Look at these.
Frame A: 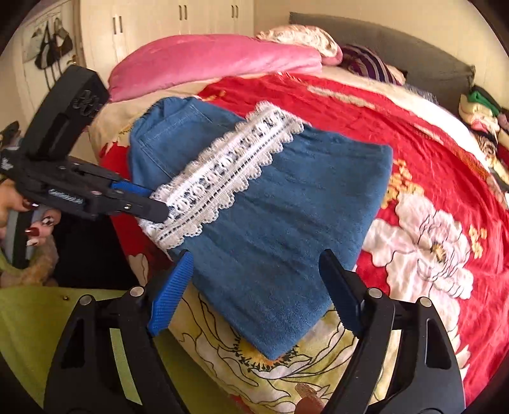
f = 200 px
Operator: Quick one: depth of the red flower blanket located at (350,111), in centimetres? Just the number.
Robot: 34.5
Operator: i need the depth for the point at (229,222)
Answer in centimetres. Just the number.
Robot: 15.8
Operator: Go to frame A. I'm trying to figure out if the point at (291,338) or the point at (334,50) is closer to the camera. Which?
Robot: point at (291,338)
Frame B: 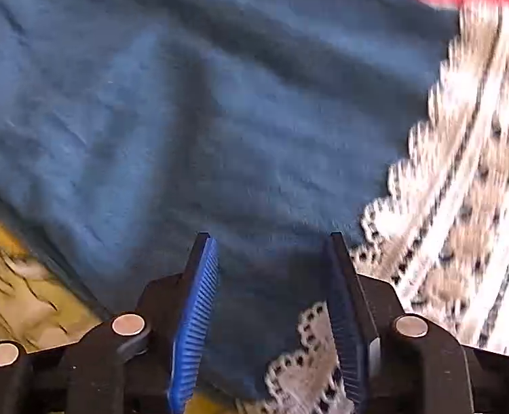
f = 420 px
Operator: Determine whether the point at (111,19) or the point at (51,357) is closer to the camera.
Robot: point at (51,357)
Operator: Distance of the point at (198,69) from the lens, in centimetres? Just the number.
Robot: 18.0
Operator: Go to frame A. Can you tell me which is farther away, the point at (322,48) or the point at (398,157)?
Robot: point at (322,48)
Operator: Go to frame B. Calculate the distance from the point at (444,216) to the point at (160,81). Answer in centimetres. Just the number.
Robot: 13.1
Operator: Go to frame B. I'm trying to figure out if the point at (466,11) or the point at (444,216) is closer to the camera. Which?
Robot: point at (444,216)
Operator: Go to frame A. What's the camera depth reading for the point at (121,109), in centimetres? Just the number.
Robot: 43.2
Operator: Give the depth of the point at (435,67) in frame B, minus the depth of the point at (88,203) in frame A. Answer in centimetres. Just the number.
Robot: 7.4
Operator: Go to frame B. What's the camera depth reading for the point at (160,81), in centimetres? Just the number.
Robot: 17.8
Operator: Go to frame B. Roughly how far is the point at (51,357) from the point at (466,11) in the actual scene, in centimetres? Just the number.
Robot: 22.2
